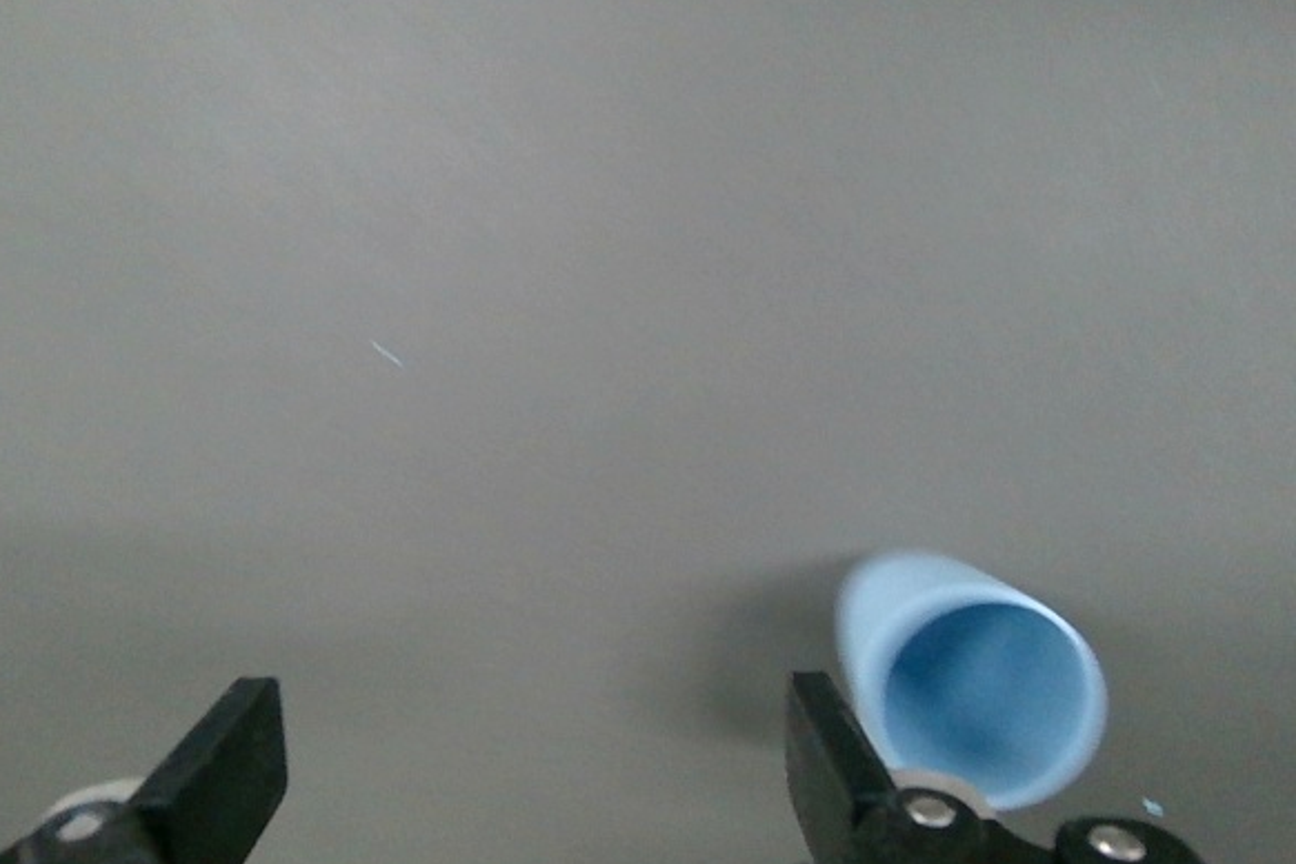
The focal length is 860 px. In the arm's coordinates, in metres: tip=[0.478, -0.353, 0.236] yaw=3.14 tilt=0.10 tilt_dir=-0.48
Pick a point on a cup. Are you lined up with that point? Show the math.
Cup: pixel (977, 685)
Going straight down, the gripper lands at: (617, 516)
Gap right in the picture ≈ 0.150 m
Gap up in the picture ≈ -0.066 m
Picture right, in the arm's axes = (cos(yaw), sin(yaw)) = (cos(3.14), sin(3.14)) = (-1.000, 0.002)
Picture up, in the arm's axes = (-sin(yaw), cos(yaw)) = (-0.002, -1.000)
Move = gap right × picture right + gap up × picture up = 0.150 × (-1.000, 0.002) + (-0.066) × (-0.002, -1.000) = (-0.150, 0.066) m
New position = tip + move = (0.478, -0.353) + (-0.150, 0.066) = (0.328, -0.287) m
Length of the move = √((-0.150)² + 0.066²) = 0.164 m
Lined up (within 0.02 m)? 0.164 ≥ 0.02, so no
